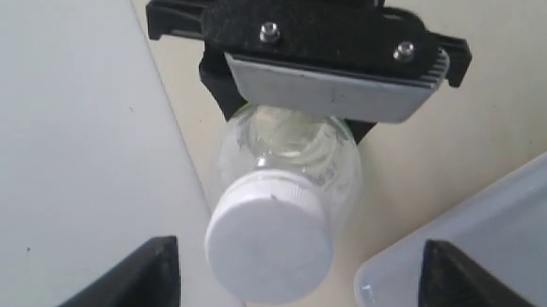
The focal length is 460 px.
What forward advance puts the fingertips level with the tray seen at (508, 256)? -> Approx. 6.2 inches
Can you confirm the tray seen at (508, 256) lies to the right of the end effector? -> Yes
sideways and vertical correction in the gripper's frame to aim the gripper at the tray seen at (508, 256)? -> Right by 5.2 inches, then down by 3.9 inches
